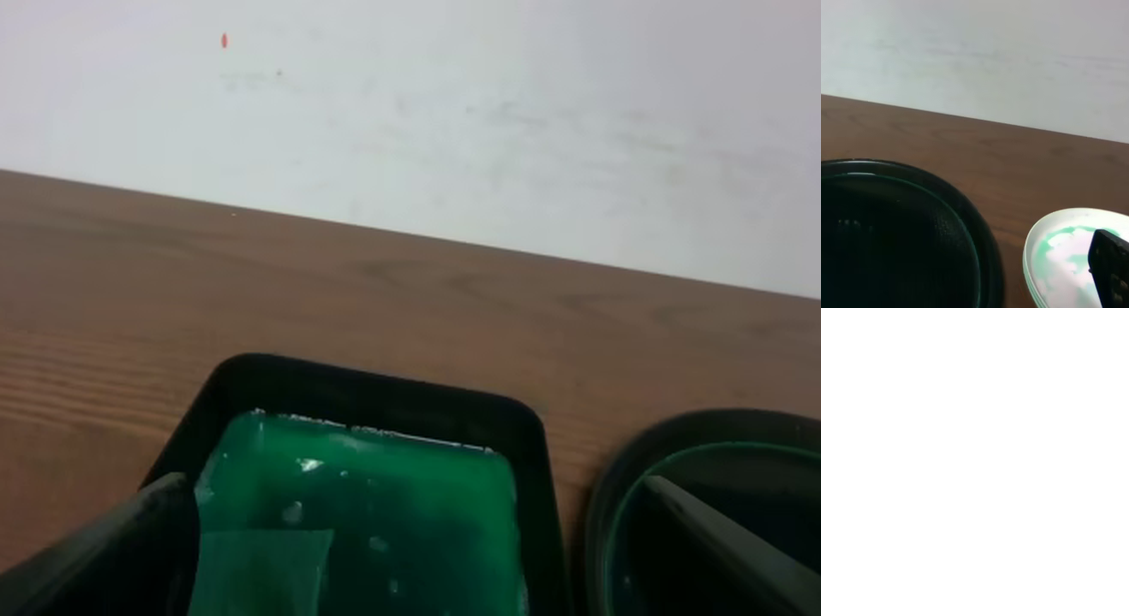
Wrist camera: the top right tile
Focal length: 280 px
> Is the tray near (x=890, y=231) leftward or rightward of the gripper?
A. right
B. left
B. left
> What's the forward offset of the top plate near (x=1079, y=251) from the fingertips along the tool axis?
A. 0.229 meters
B. 0.152 meters
C. 0.345 meters
B. 0.152 meters
> Estimate how much forward motion is left before the fingertips draw level with the tray near (x=890, y=231).
A. 0.183 meters
B. 0.112 meters
A. 0.183 meters
> My fingers vs the top plate near (x=1079, y=251): how far apart, left to right?
A. right by 0.138 meters
B. left by 0.138 meters
A. right by 0.138 meters
